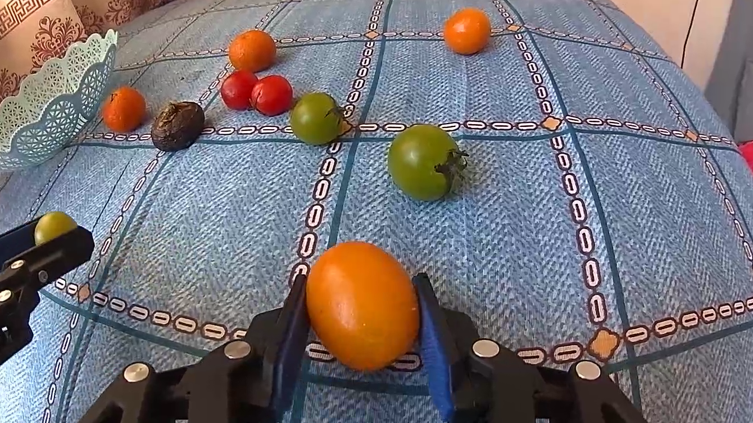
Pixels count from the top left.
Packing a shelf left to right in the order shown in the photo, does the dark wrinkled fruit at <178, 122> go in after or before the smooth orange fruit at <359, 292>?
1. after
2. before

2. before

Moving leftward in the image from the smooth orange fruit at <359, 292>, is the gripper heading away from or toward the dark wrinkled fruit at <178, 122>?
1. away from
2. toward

2. toward

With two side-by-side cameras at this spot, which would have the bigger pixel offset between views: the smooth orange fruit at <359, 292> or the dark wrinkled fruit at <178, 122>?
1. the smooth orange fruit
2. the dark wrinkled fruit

1. the smooth orange fruit

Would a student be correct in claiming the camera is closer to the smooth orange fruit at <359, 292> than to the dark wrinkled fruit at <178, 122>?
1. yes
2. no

1. yes

